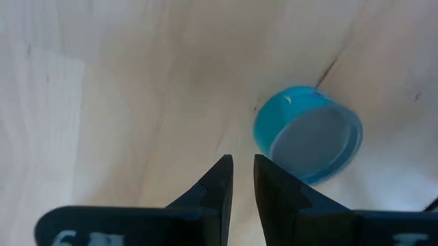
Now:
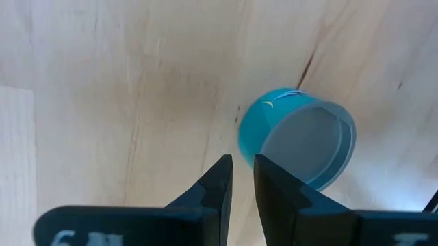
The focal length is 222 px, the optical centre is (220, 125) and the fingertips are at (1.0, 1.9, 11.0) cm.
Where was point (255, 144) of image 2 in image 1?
[269, 135]
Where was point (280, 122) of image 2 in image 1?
[295, 118]
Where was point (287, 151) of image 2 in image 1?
[297, 144]
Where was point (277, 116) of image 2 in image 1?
[293, 112]
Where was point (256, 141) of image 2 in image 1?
[270, 132]
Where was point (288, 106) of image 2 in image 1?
[304, 105]
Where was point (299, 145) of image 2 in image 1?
[309, 139]
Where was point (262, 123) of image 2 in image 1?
[279, 116]
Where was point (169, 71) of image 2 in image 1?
[201, 58]
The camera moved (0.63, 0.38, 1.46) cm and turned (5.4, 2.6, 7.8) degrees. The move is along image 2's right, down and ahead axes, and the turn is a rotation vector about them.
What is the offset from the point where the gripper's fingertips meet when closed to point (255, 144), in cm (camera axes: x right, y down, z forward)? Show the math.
In image 1: (269, 135)
Lens distortion: small
Without the rotation = (269, 135) rotated by (-5.4, -2.6, -7.8) degrees = (261, 150)
Disparity in x = 261 - 255 = 6 px, too small to triangulate
Estimated depth ≈ 12.4 cm
Right of the camera = (x - centre x) * depth / focal length = (255 - 220) * 12.4 / 222 = 2.0 cm
Down from the camera = (y - centre y) * depth / focal length = (144 - 125) * 12.4 / 222 = 1.1 cm
Offset = (right, down, depth) - fingertips = (2.0, 1.1, 12.4) - (1.0, 1.9, 11.0) = (1.0, -0.8, 1.4) cm
Between the fingers? no
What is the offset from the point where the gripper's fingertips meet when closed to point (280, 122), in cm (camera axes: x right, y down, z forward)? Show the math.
In image 1: (295, 118)
Lens distortion: small
Without the rotation = (295, 118) rotated by (-5.4, -2.6, -7.8) degrees = (284, 130)
Disparity in y = 130 - 122 = 8 px, too small to triangulate
Estimated depth ≈ 11.5 cm
Right of the camera = (x - centre x) * depth / focal length = (280 - 220) * 11.5 / 222 = 3.1 cm
Down from the camera = (y - centre y) * depth / focal length = (122 - 125) * 11.5 / 222 = -0.2 cm
Offset = (right, down, depth) - fingertips = (3.1, -0.2, 11.5) - (1.0, 1.9, 11.0) = (2.1, -2.1, 0.5) cm
Between the fingers? maybe
